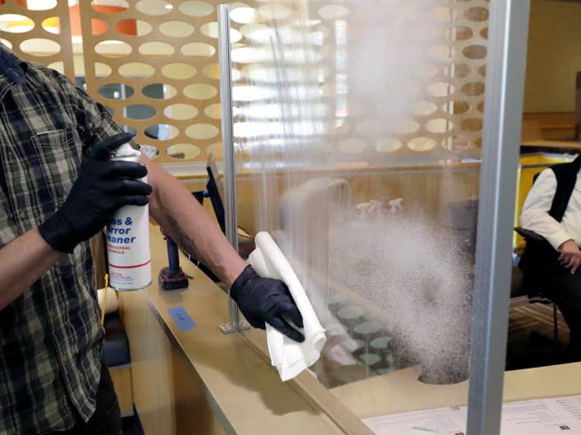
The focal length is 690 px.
Find the true width of the aerosol cleaner can at pixel x=129, y=239. [m] Answer: 0.055 m.
Where along the depth axis is the aerosol cleaner can at pixel x=129, y=239, counting from the camera? [m] Answer: 0.961 m.
Measure the aerosol cleaner can at pixel x=129, y=239 for me, longest side. [m] Answer: 0.206 m.
